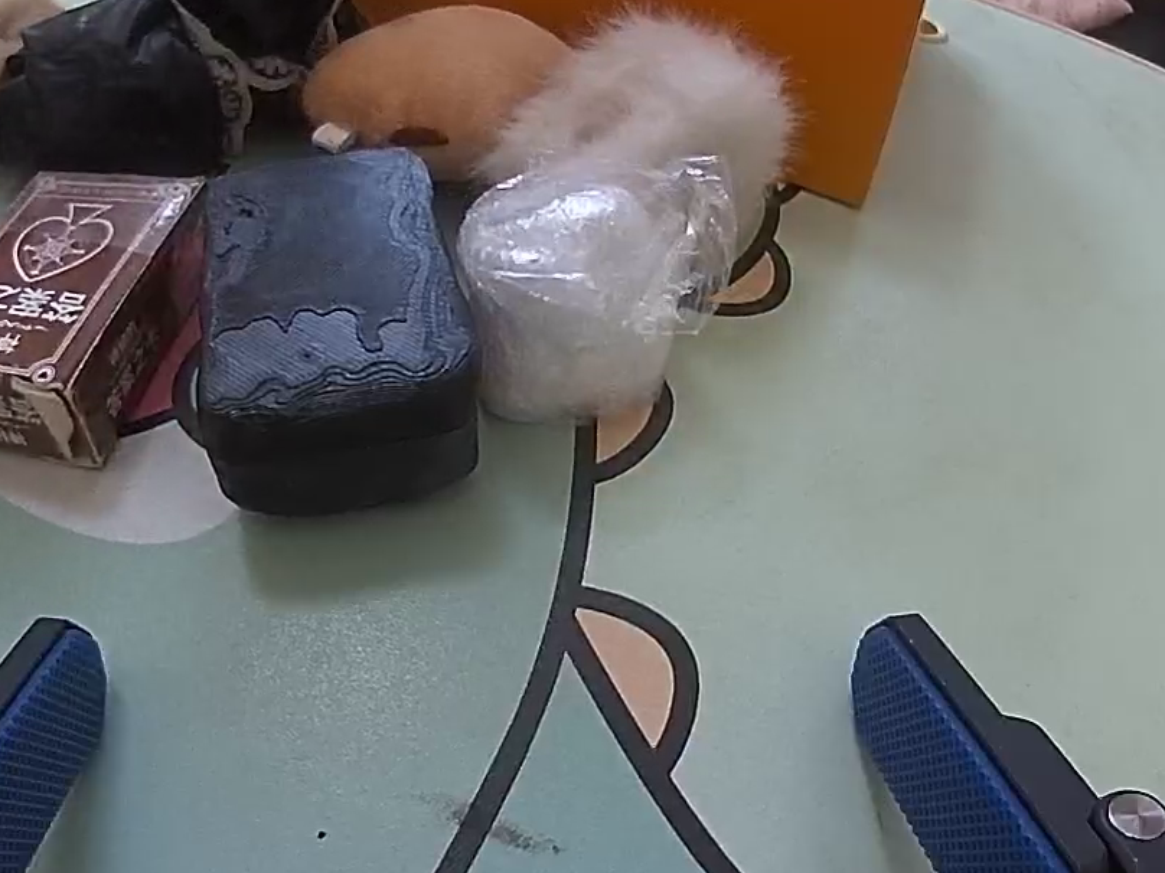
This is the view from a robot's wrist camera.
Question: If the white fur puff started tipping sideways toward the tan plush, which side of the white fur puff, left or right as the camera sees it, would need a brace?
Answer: Left.

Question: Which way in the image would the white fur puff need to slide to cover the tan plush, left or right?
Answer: Left.

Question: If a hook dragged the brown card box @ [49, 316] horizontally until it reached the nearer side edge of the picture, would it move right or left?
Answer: Left.

